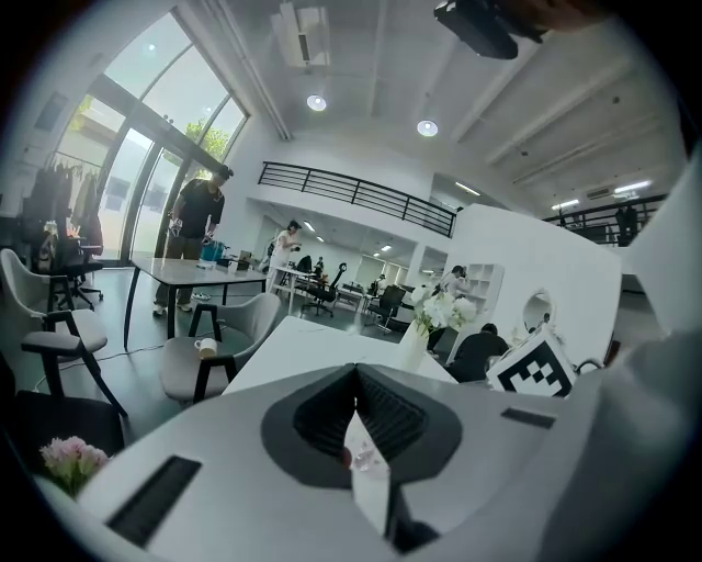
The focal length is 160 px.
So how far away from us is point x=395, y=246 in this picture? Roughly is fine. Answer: Close to 527 cm.
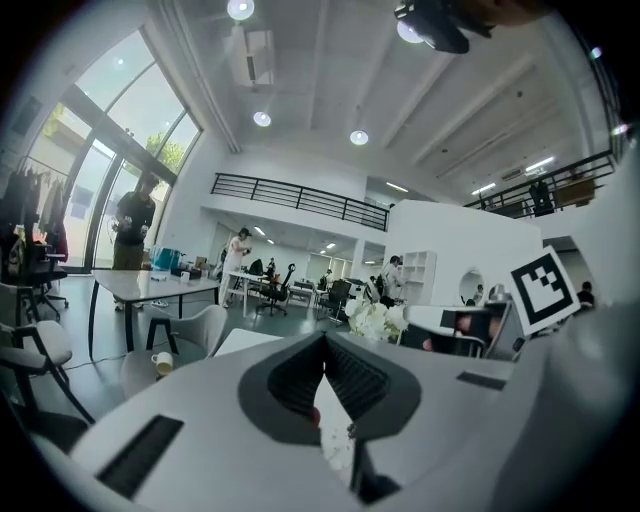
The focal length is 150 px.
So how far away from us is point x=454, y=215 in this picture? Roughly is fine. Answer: Close to 217 cm.
